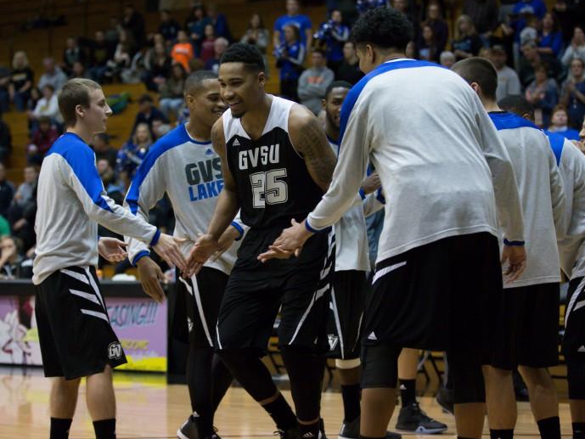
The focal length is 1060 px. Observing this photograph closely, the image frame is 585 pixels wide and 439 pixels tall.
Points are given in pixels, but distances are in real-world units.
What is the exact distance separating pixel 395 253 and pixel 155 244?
5.40ft

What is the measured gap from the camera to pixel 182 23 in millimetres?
22847

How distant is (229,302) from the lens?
17.4ft

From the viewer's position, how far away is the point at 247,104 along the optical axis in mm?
5275

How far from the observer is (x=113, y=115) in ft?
67.6

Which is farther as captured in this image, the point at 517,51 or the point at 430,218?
the point at 517,51

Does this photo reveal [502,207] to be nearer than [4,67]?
Yes

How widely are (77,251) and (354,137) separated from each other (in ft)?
5.91

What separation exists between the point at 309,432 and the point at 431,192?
1572 millimetres

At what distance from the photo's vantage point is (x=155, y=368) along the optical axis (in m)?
11.9

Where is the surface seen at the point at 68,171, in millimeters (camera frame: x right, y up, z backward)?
(-1159, 246, -5426)

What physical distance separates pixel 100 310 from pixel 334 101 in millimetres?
2257

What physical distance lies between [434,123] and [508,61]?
1142 centimetres

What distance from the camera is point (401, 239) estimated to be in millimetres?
4237

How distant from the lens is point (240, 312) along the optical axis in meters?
5.24

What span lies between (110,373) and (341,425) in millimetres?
2566

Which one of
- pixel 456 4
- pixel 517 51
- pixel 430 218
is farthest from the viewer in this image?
pixel 456 4

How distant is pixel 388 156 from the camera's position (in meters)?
4.35

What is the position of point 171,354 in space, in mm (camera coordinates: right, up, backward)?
(-1361, -1514, -11795)

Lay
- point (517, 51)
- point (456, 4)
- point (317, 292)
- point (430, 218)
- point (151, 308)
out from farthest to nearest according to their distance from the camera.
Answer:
1. point (456, 4)
2. point (517, 51)
3. point (151, 308)
4. point (317, 292)
5. point (430, 218)

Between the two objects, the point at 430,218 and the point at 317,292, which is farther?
the point at 317,292

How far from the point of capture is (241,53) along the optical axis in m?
5.30

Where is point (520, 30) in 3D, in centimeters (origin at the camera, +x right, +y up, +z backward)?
(334, 277, -1562)
